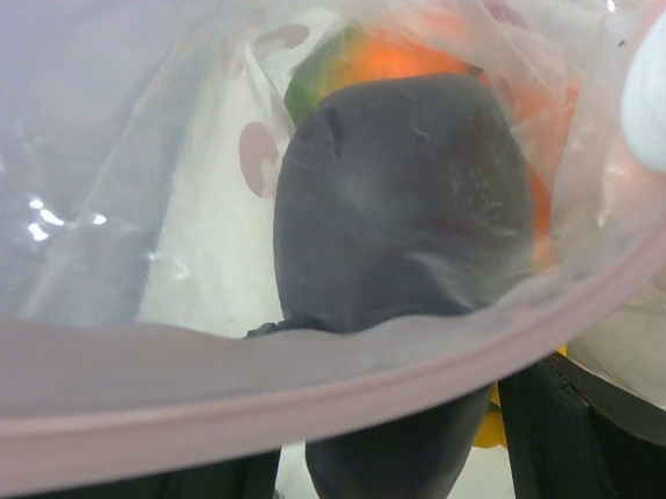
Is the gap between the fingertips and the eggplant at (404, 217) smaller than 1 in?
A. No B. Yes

A

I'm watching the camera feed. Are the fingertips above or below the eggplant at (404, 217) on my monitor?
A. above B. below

B

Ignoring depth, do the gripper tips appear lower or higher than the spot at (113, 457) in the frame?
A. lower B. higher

B

